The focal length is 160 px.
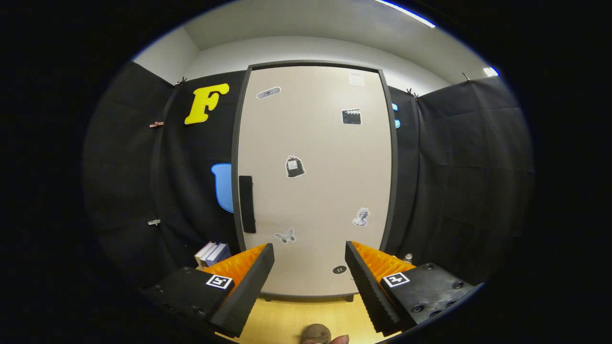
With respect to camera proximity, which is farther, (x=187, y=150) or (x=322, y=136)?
(x=187, y=150)

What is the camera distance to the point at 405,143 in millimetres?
851

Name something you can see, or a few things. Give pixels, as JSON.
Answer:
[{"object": "bench", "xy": [287, 320]}, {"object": "shoe cabinet door", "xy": [315, 181]}]

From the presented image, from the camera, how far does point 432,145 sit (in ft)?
2.49

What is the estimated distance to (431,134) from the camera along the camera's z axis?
76.0 centimetres

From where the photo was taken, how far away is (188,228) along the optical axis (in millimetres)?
661

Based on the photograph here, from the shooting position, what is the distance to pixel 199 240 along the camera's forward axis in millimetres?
692

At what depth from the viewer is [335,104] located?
11.99 inches

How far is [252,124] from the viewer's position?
308mm

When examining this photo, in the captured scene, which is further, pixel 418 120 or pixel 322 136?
pixel 418 120

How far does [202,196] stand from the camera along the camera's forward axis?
0.69 metres

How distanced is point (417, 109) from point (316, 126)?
1.04m

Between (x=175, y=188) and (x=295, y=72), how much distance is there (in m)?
0.85

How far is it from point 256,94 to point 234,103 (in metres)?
0.51

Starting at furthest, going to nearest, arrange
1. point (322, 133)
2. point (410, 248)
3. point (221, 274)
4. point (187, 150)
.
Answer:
point (410, 248) → point (187, 150) → point (322, 133) → point (221, 274)

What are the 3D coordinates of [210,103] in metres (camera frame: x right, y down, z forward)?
(-0.550, -0.475, 0.641)

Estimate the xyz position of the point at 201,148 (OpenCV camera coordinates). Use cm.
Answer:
(-57.4, -18.1, 66.7)

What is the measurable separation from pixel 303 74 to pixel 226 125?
1.829 ft
